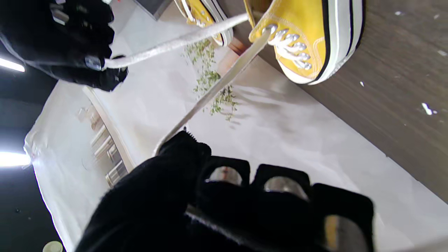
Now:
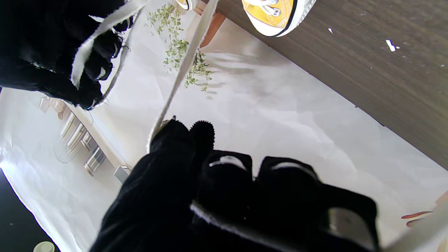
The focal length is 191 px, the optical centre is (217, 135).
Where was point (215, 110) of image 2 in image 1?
[237, 140]
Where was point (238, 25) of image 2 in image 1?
[268, 63]
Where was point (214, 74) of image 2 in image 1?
[239, 106]
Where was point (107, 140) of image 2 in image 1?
[131, 155]
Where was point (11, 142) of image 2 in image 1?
[46, 144]
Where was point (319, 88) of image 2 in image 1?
[346, 132]
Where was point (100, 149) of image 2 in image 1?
[122, 162]
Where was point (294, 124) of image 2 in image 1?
[317, 165]
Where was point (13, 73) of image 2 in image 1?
moved
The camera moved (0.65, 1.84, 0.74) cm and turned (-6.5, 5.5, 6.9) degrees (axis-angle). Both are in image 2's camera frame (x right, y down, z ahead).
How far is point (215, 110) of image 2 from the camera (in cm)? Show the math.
Match in image 1: (237, 140)
Lens distortion: small
With the camera's turn undone = (237, 140) rotated by (6.5, -5.5, -6.9) degrees = (218, 117)
Disparity in y = 117 - 110 = 7 px, too small to triangulate
Estimated depth ~ 52.5 cm
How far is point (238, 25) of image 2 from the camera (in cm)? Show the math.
Match in image 1: (268, 63)
Lens distortion: small
With the camera's turn undone = (268, 63) rotated by (6.5, -5.5, -6.9) degrees = (240, 34)
Disparity in y = 34 - 25 = 9 px, too small to triangulate
Estimated depth ~ 48.0 cm
